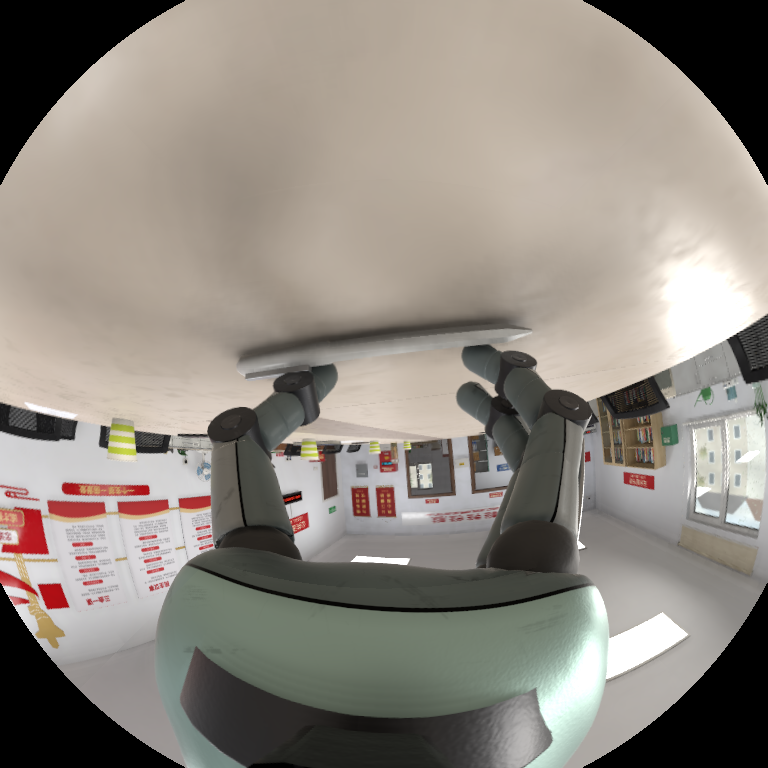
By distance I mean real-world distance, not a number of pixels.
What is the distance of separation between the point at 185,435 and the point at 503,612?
895mm

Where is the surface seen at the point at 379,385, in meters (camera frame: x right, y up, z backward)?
(-0.004, -0.001, -0.205)

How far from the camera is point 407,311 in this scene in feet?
0.312

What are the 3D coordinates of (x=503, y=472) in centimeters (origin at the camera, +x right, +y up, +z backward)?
(450.2, -333.4, -872.2)

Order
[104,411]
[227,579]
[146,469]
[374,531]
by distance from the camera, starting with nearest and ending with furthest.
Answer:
[227,579], [104,411], [146,469], [374,531]

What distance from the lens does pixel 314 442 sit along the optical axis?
0.952 metres

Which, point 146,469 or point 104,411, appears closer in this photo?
point 104,411

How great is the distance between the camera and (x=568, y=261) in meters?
0.062

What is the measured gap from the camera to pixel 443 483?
30.463ft

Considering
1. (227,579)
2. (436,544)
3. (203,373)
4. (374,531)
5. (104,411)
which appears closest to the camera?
(227,579)

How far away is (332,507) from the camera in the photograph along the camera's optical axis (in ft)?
19.436

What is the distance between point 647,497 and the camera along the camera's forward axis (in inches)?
103.99

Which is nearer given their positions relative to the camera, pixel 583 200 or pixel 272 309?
pixel 583 200

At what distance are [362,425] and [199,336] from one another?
0.453 m

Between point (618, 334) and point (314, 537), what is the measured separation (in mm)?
6110

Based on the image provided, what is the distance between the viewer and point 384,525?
613.9cm

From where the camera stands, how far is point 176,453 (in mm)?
2412

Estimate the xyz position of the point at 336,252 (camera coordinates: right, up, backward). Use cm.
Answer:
(-1.2, 3.4, -6.1)

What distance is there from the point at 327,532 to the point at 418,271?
6.612 meters

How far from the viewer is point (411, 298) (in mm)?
86

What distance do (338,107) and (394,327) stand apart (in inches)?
3.42

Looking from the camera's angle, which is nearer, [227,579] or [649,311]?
[227,579]

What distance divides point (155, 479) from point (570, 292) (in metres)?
3.512
